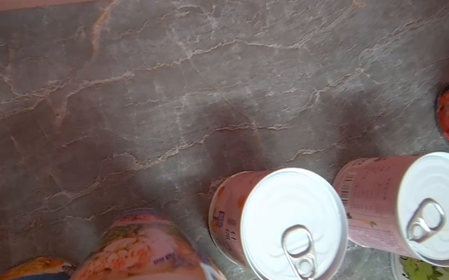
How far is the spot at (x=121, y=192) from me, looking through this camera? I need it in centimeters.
approx. 21.7 centimeters

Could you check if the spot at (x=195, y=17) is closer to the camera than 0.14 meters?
no

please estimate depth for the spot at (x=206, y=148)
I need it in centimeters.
approx. 24.9 centimeters

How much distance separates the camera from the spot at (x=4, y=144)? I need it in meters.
approx. 0.188 meters

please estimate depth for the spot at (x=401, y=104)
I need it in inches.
approx. 12.9 inches

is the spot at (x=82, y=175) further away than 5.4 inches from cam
yes

